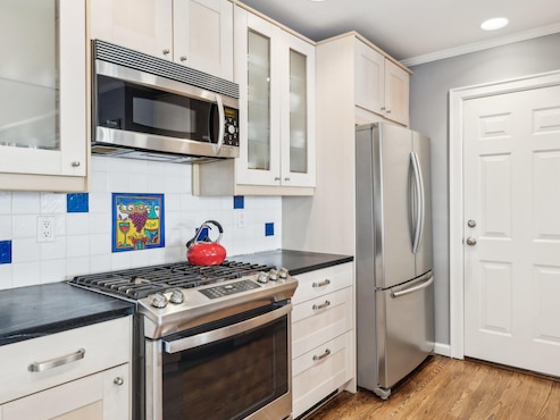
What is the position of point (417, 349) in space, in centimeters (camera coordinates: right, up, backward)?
(99, -100, -292)

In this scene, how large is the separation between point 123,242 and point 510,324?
2722 millimetres

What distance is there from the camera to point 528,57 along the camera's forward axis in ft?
9.42

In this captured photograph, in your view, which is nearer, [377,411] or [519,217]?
[377,411]

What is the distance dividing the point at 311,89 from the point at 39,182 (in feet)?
5.95

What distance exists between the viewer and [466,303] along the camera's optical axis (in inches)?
125

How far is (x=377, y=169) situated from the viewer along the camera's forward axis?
255 cm

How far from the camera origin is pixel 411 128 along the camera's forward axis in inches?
135

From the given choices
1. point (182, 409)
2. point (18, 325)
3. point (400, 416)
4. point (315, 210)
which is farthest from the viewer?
point (315, 210)

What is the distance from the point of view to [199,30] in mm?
2067

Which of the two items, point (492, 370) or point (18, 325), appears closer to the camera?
point (18, 325)

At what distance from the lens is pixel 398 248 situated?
269 centimetres

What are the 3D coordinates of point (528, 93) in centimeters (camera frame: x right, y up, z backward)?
(179, 84, -287)

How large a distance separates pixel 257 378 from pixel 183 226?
965 mm

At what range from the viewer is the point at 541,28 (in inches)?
109

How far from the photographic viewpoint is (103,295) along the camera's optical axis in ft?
5.29

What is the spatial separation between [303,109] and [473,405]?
7.08 feet

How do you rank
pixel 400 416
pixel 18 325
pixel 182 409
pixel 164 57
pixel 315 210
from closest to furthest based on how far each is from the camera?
pixel 18 325 → pixel 182 409 → pixel 164 57 → pixel 400 416 → pixel 315 210

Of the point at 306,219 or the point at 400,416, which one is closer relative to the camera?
the point at 400,416

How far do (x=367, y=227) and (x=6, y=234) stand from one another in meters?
1.89

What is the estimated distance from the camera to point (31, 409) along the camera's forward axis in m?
1.22

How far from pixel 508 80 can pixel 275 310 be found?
2.44 m

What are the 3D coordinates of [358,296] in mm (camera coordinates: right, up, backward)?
(515, -567, -2673)
